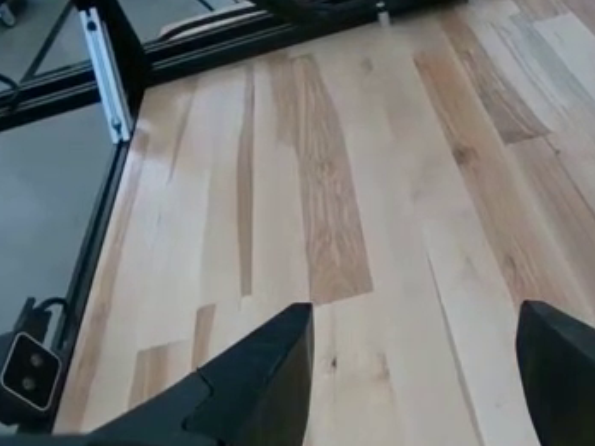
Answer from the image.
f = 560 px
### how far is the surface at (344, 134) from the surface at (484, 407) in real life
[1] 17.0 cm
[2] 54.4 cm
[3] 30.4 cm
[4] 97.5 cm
3

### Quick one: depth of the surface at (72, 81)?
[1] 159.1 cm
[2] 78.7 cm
2

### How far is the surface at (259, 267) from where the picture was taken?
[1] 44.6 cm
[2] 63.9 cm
1

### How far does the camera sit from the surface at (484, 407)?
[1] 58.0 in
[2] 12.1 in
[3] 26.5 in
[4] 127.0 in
2

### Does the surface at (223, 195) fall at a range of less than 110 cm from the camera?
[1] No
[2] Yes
2

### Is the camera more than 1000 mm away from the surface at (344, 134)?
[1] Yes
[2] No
2

